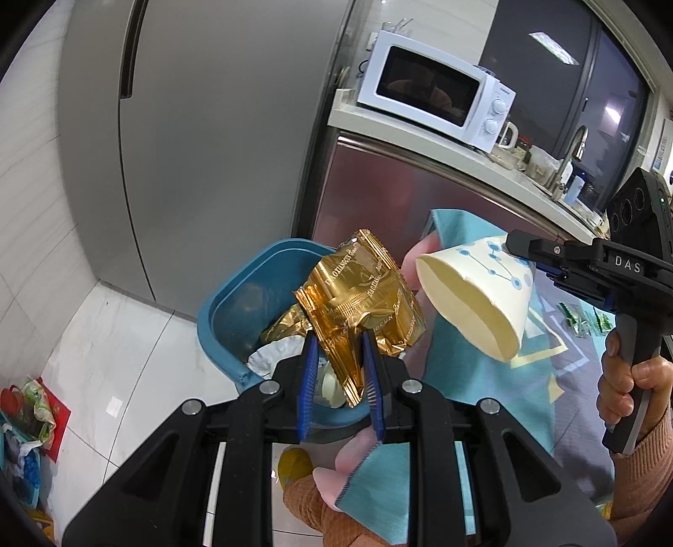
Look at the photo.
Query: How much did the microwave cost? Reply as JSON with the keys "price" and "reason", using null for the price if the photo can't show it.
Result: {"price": null, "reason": "The photo does not show what the microwave cost."}
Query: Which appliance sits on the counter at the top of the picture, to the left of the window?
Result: A white microwave
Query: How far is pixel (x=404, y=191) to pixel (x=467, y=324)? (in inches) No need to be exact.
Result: Somewhere around 19 in.
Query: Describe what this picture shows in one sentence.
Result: In a kitchen, a gripper holds a shiny gold wrapper over a blue bin while a second gripper, held by a person's hand at the right, holds a patterned paper cup.
